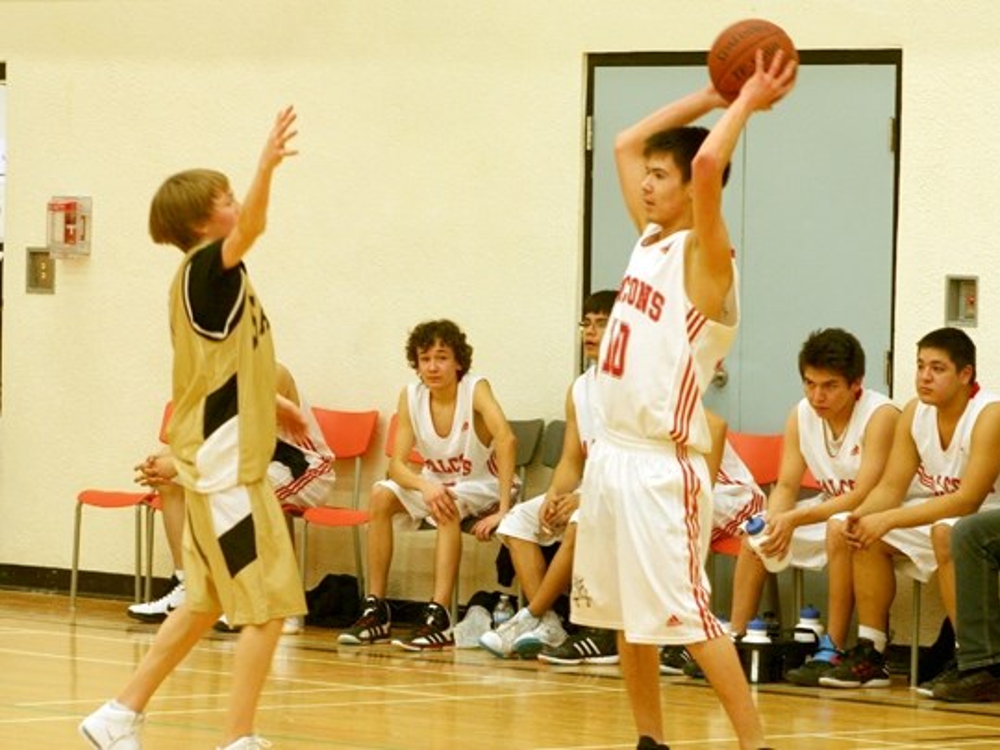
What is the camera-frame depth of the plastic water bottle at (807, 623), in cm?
1342.2
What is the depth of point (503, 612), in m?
14.770
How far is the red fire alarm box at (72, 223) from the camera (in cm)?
1747.9
